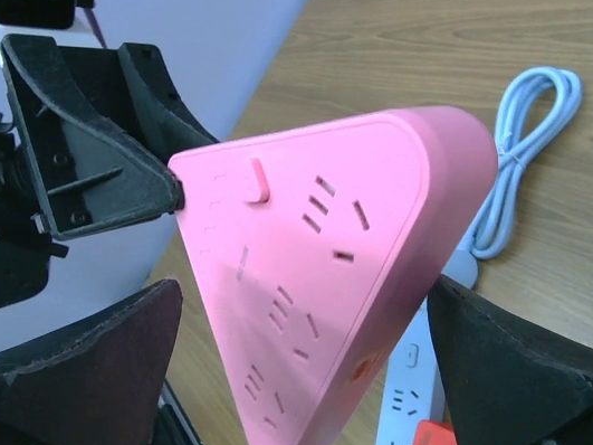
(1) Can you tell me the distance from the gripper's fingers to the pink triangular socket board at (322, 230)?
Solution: 3.4 cm
